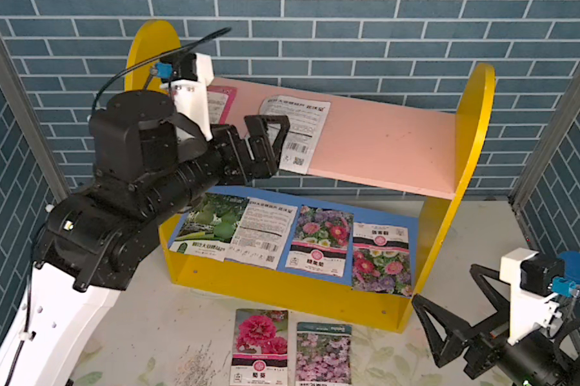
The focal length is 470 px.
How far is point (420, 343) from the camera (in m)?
0.977
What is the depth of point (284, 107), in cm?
79.0
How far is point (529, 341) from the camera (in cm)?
48.1
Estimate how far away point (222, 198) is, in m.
1.031
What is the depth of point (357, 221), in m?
0.996
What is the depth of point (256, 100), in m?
0.818
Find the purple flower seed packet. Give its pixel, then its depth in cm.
(323, 350), 95.3 cm
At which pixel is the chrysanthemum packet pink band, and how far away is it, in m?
(320, 238), 0.963 m
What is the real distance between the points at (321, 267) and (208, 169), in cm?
47.5
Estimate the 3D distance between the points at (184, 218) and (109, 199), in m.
0.559
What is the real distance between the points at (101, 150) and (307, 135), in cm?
41.6
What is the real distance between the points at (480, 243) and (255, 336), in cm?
60.4
